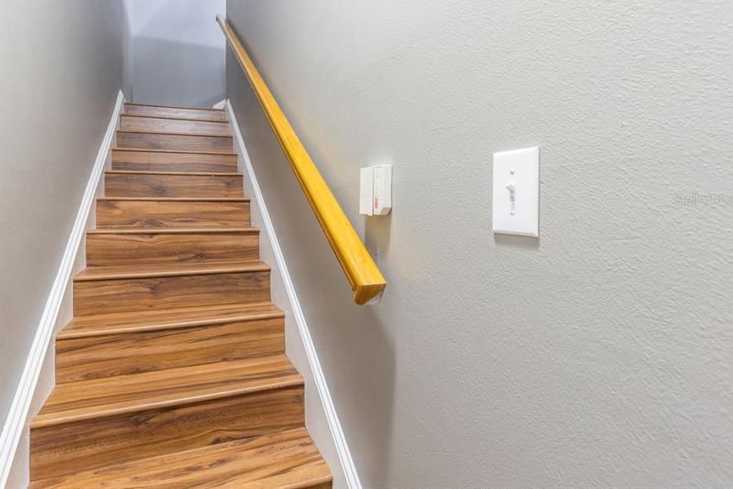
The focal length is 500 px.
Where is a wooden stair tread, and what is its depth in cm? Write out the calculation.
Pixel: (215, 466)
Edges: (33, 485), (322, 458)
Size in the image = sqrt((322 - 33)^2 + (485 - 458)^2) = 290 px
Physical size ≈ 77.4 cm
Distance from the camera = focal length * physical size / size in the image = 500 * 77.4 / 290 = 133.4 cm
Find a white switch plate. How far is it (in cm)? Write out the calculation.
Pixel: (523, 193)
Edges: (517, 149), (517, 235)
Size in the image = 235 - 149 = 86 px
Physical size ≈ 13.4 cm
Distance from the camera = focal length * physical size / size in the image = 500 * 13.4 / 86 = 77.9 cm
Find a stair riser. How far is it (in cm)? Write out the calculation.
Pixel: (160, 430)
Edges: (30, 454), (301, 405)
Size in the image = sqrt((301 - 30)^2 + (454 - 405)^2) = 275 px
Physical size ≈ 75.8 cm
Distance from the camera = focal length * physical size / size in the image = 500 * 75.8 / 275 = 137.8 cm
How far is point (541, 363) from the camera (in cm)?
75.5
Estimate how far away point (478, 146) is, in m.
0.853
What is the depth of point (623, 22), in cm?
65.9
